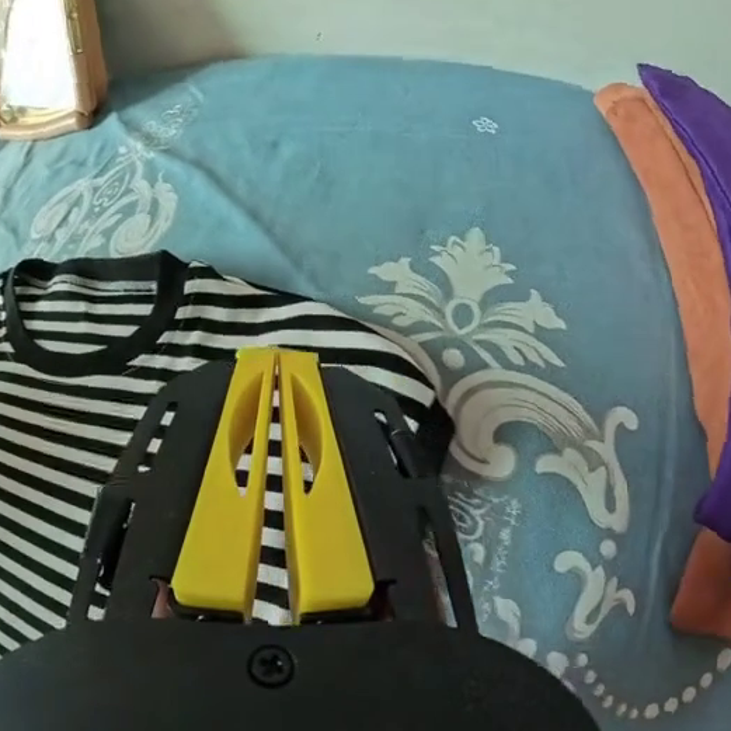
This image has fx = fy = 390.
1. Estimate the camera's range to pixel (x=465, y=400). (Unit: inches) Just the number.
8.4
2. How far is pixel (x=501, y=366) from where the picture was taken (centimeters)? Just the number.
22.1
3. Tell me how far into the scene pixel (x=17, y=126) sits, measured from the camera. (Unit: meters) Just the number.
0.423
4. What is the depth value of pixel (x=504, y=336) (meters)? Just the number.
0.228
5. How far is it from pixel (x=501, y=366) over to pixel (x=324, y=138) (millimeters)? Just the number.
246
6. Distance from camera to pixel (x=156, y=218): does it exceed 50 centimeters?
no
